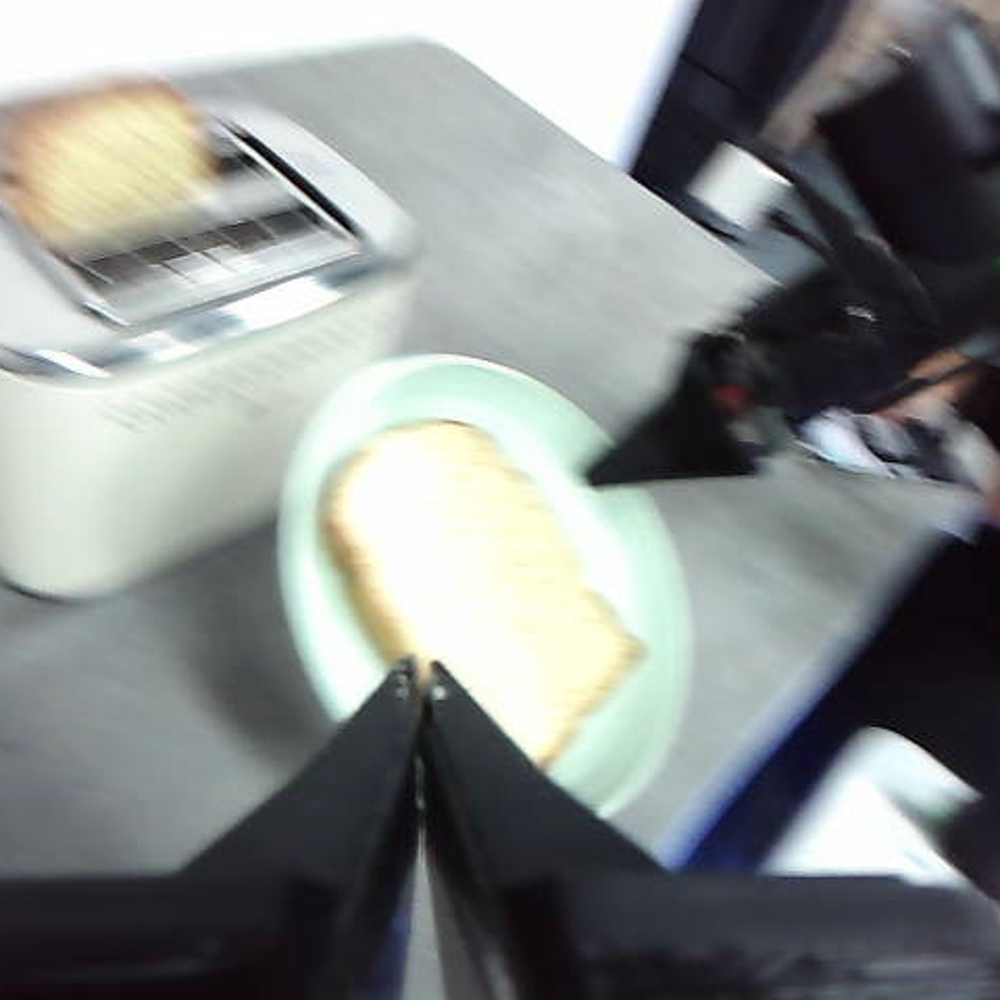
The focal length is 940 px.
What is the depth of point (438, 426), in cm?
38.5
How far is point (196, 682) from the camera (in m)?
0.509
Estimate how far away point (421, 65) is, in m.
1.093
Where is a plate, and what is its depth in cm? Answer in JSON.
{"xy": [615, 530], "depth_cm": 41.8}
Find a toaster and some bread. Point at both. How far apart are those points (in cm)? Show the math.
Toaster: at (115, 405), depth ≈ 41.3 cm
Bread: at (457, 561), depth ≈ 35.6 cm
Difference across the image ≈ 16.0 cm
Depth difference = 41.3 - 35.6 = 5.7 cm
Total distance = √(difference across the image² + depth difference²) = √(16.0² + 5.7²) = 17.0 cm
